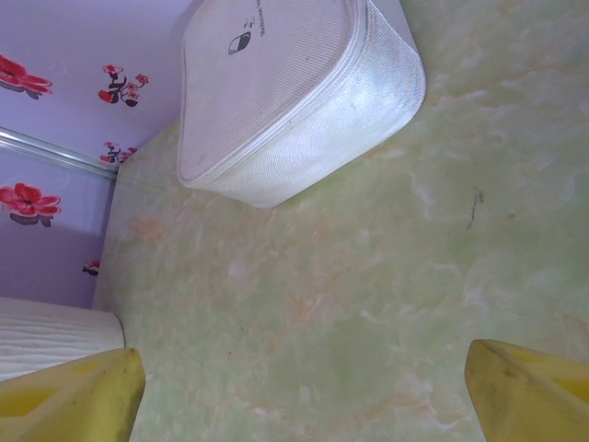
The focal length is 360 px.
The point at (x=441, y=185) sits 25.6cm from the camera.
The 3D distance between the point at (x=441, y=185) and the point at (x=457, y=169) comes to 1.5cm.
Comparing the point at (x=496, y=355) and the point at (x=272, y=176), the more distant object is the point at (x=272, y=176).
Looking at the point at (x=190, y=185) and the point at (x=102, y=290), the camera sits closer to the point at (x=190, y=185).
